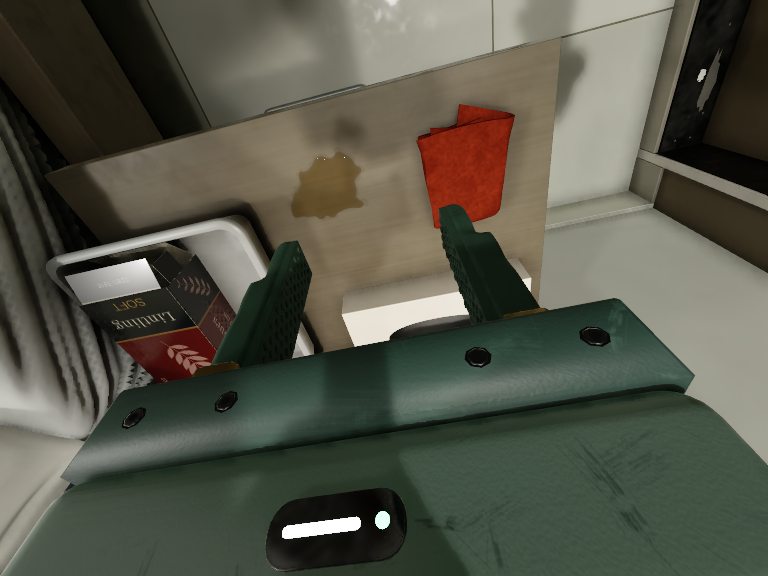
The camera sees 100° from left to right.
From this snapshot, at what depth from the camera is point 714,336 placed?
466mm

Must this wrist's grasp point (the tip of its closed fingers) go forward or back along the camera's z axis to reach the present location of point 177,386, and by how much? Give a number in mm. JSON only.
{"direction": "back", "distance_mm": 80}

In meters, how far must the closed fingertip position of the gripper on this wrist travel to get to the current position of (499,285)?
0.074

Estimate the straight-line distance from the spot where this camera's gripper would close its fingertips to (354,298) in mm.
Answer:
306

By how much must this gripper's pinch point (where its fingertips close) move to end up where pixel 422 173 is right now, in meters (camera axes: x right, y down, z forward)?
(0.050, -0.111, 0.221)

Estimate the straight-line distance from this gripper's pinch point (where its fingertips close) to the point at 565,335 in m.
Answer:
0.105

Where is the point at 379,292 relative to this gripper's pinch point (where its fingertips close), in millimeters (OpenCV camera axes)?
(0, 28, 300)

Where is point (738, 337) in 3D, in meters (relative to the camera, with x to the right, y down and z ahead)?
(0.504, 0.070, 0.457)

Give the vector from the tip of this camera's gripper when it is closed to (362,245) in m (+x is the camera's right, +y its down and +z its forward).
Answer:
(-0.023, -0.035, 0.275)

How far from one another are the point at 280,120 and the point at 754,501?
38.8 centimetres

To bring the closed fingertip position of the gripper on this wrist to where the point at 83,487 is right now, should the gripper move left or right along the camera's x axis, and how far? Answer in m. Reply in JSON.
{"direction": "left", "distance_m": 0.047}

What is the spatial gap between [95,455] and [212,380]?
0.023m

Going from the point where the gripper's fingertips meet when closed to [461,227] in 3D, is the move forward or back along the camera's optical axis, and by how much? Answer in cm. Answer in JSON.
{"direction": "back", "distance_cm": 2.8}

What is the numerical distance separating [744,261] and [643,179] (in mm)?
281

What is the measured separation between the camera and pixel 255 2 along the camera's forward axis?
57.3 centimetres

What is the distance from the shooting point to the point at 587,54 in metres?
0.636

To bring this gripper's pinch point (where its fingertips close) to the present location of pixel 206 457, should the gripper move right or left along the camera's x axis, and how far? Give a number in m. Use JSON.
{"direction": "left", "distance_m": 0.026}

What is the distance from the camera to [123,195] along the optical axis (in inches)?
14.79

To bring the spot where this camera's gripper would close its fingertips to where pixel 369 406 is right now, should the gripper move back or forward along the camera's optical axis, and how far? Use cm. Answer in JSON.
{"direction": "back", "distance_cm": 9.5}

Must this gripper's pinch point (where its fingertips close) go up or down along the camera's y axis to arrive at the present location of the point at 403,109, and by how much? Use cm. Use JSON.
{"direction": "up", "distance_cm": 16.3}
